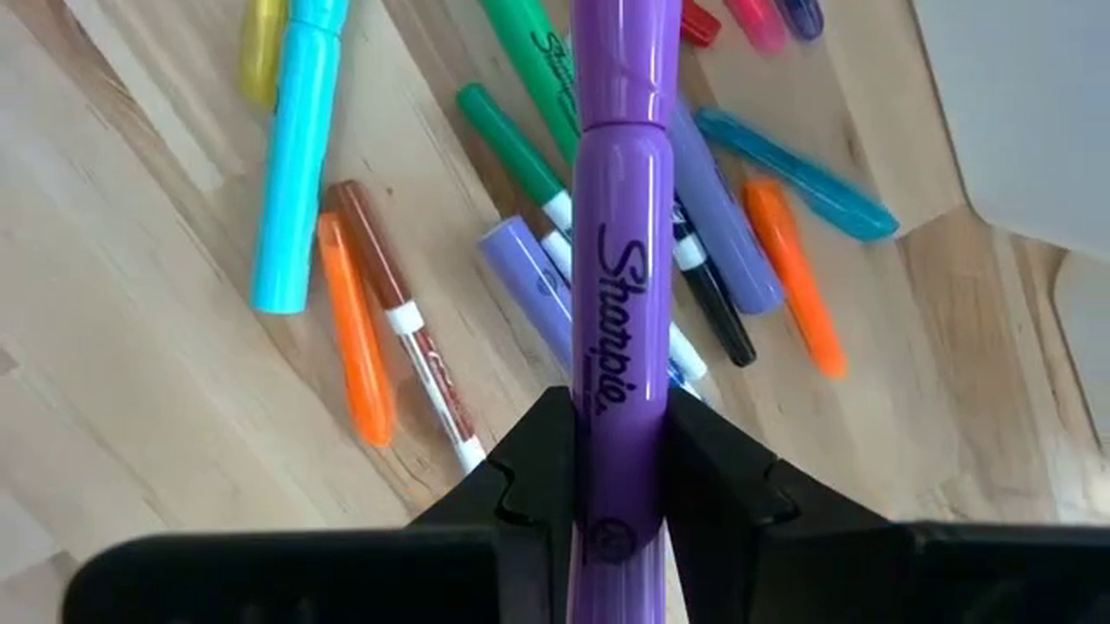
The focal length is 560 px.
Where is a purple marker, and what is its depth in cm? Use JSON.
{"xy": [626, 28], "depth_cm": 8.2}
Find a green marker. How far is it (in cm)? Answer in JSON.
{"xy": [533, 45], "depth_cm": 17.7}
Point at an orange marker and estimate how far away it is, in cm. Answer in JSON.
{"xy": [765, 198], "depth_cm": 20.4}
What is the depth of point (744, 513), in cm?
6.1
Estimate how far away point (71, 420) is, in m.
0.209
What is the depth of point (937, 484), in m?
0.254
